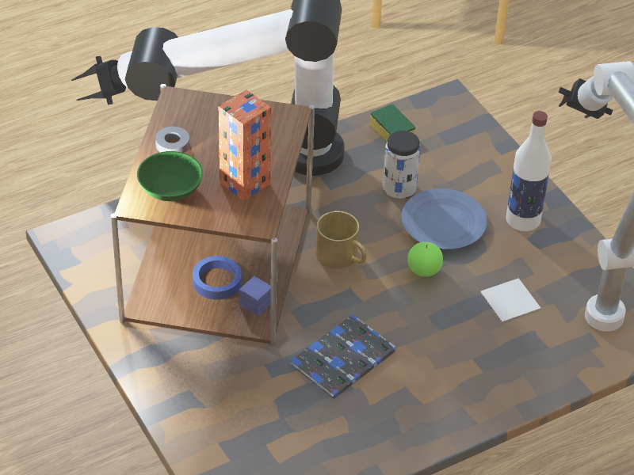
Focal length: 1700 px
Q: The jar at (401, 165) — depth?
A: 3.67 m
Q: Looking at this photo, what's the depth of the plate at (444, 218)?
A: 3.70 m
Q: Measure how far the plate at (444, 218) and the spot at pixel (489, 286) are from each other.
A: 0.21 m
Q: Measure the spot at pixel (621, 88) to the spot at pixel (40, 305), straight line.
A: 1.79 m
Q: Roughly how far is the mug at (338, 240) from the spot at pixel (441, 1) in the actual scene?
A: 1.97 m
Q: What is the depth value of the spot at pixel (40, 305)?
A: 4.39 m
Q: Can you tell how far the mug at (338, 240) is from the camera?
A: 3.53 m
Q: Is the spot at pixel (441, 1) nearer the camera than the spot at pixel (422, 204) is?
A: no
